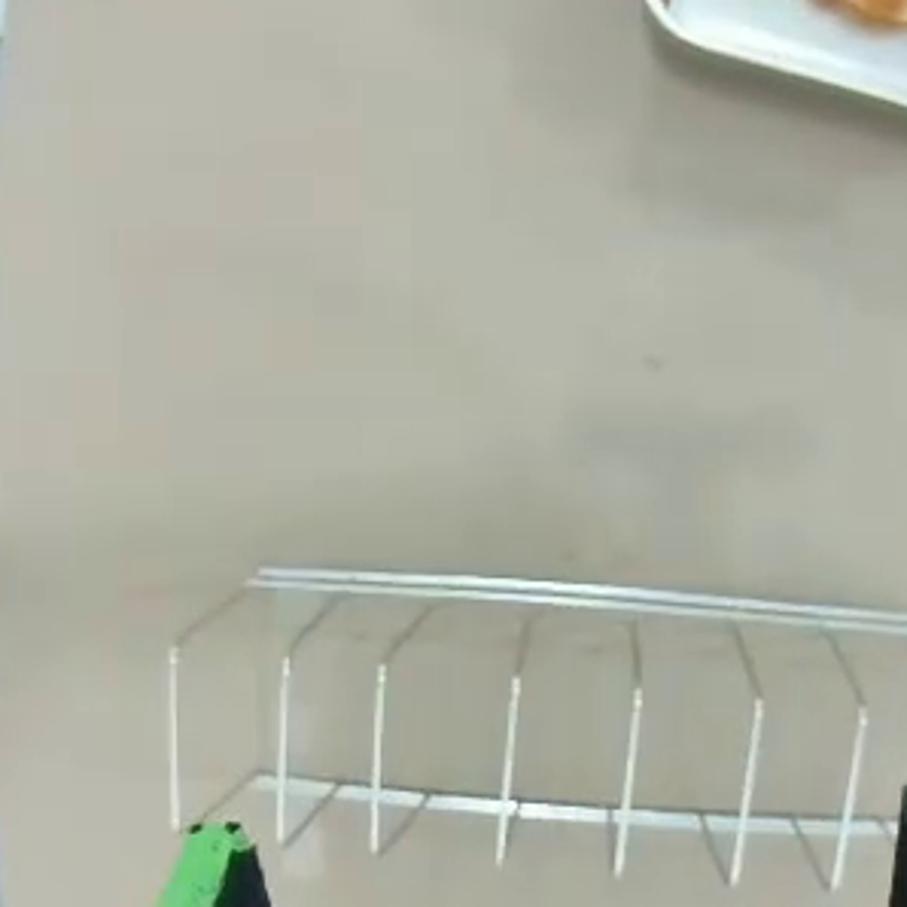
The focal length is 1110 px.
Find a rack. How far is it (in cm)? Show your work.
Position in the image: (622, 716)
Opposite edges: (612, 874), (633, 589)
Size in pixels = sqrt((633 - 612)**2 + (874 - 589)**2) = 286 px
Physical size ~ 11.8 cm
Distance from the camera = focal length * physical size / size in pixels = 1110 * 11.8 / 286 = 45.8 cm
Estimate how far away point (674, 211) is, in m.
0.410
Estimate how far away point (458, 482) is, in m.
0.425
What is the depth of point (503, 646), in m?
0.431
